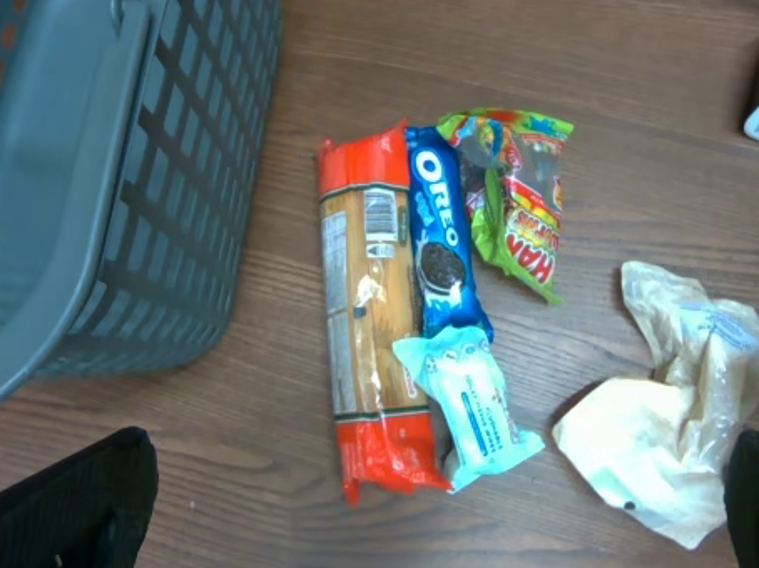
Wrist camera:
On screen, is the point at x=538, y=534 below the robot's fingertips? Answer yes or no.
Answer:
Yes.
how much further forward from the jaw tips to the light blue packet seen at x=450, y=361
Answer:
I'd say 0.263 m.
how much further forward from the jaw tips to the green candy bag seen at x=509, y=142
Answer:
I'd say 0.362 m.
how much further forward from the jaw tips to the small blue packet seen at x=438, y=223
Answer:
I'd say 0.349 m.
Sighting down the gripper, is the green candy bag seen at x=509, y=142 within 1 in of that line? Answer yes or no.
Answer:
no
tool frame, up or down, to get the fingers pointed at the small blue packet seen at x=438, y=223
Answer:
Go down.
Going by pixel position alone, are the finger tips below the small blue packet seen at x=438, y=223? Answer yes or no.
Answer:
Yes.
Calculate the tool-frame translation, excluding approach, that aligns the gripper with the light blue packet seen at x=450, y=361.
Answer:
It's 0.012 m right and 0.169 m down in the gripper's frame.
